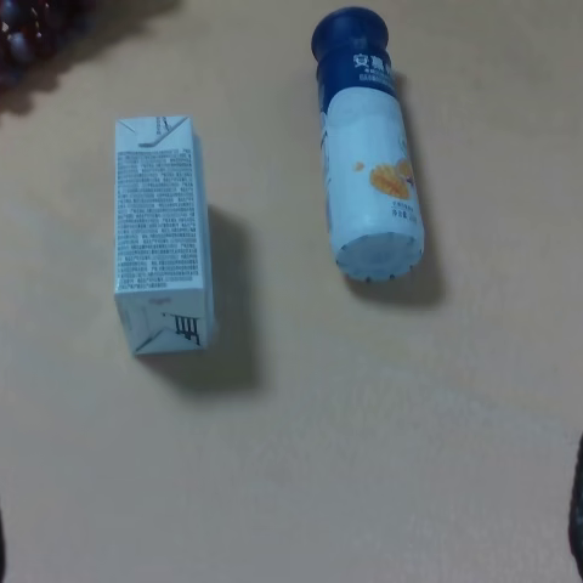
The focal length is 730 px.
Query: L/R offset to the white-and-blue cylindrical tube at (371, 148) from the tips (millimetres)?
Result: 64 millimetres right
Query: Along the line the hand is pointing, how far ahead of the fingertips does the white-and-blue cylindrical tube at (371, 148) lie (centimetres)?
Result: 30.5 centimetres
